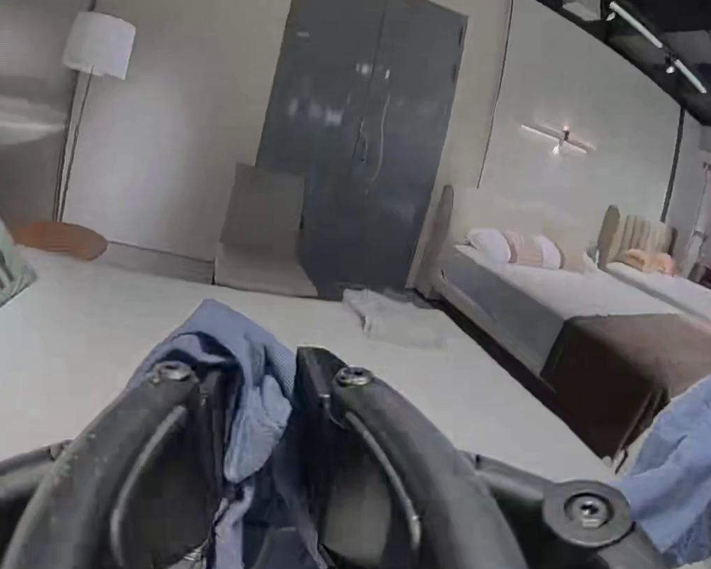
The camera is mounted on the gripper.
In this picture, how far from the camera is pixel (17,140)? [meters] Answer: roughly 1.40 metres
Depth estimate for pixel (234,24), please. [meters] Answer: roughly 2.16 metres
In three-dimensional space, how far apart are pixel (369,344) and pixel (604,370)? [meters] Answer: roughly 1.29 metres
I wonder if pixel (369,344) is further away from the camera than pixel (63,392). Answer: yes
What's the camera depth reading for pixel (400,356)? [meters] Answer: roughly 1.18 metres
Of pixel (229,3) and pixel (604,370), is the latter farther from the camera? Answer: no
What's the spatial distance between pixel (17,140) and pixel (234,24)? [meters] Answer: roughly 1.62 metres
